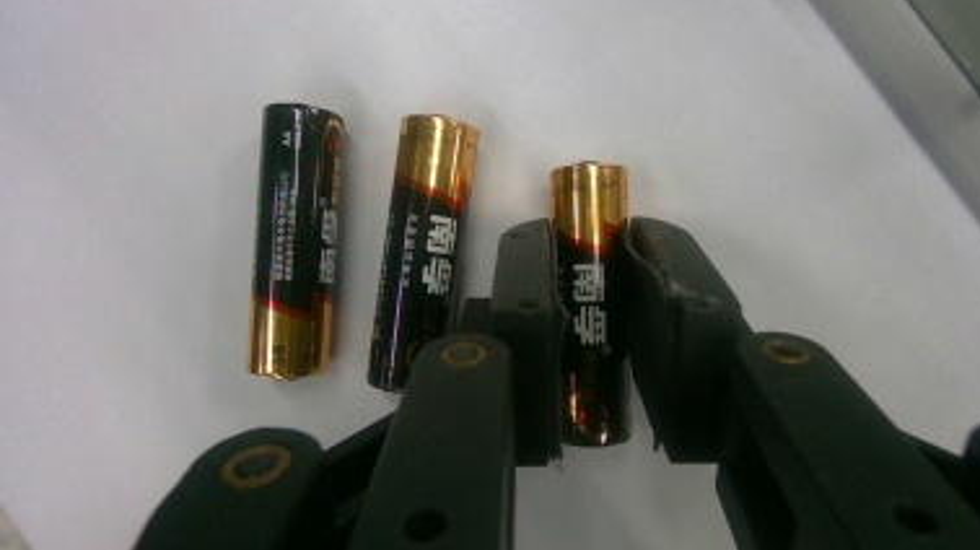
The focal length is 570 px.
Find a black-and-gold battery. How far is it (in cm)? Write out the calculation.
Location: (589, 182)
Endpoints: (588, 162), (591, 444)
Size in the image = √((591 − 588)² + (444 − 162)²) = 282 px
Real size ≈ 4.6 cm
Depth = focal length × real size / size in the image = 570 × 4.6 / 282 = 9.3 cm
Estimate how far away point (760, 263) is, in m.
0.109
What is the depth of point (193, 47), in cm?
11.3
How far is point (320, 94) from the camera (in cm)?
11.2
